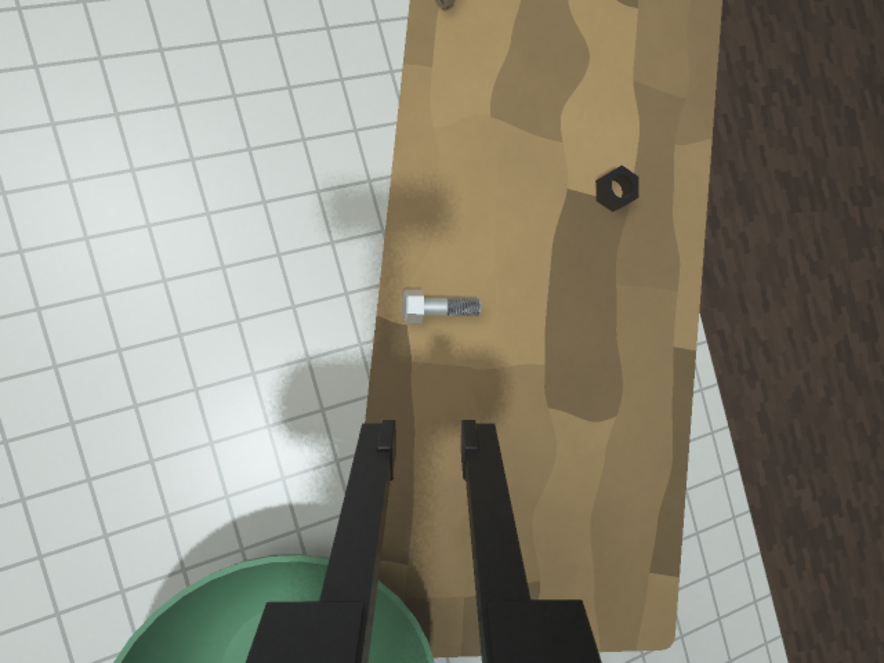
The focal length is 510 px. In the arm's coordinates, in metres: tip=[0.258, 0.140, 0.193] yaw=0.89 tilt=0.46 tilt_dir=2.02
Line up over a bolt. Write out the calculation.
Bolt: at (435, 307)
Spot straight below the gripper: (383, 396)
Error right in the image ≈ 0.031 m
Error up in the image ≈ 0.057 m
Image right, in the arm's axes = (cos(yaw), sin(yaw)) = (cos(0.89), sin(0.89)) = (0.629, 0.777)
Image up, in the arm's axes = (-sin(yaw), cos(yaw)) = (-0.777, 0.629)
Move = error right × image right + error up × image up = 0.031 × (0.629, 0.777) + 0.057 × (-0.777, 0.629) = (-0.025, 0.060) m
Goal = tip + move = (0.258, 0.140) + (-0.025, 0.060) = (0.233, 0.200) m
Distance to move = √((-0.025)² + 0.060²) = 0.065 m
Lined up to begin with (within 0.02 m)? 0.065 ≥ 0.02, so no
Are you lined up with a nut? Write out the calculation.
Nut: at (626, 187)
Spot straight below the gripper: (383, 396)
Error right in the image ≈ 0.172 m
Error up in the image ≈ 0.145 m
Image right, in the arm's axes = (cos(yaw), sin(yaw)) = (cos(0.89), sin(0.89)) = (0.629, 0.777)
Image up, in the arm's axes = (-sin(yaw), cos(yaw)) = (-0.777, 0.629)
Move = error right × image right + error up × image up = 0.172 × (0.629, 0.777) + 0.145 × (-0.777, 0.629) = (-0.004, 0.225) m
Goal = tip + move = (0.258, 0.140) + (-0.004, 0.225) = (0.254, 0.365) m
Distance to move = √((-0.004)² + 0.225²) = 0.225 m
Lined up (within 0.02 m)? 0.225 ≥ 0.02, so no
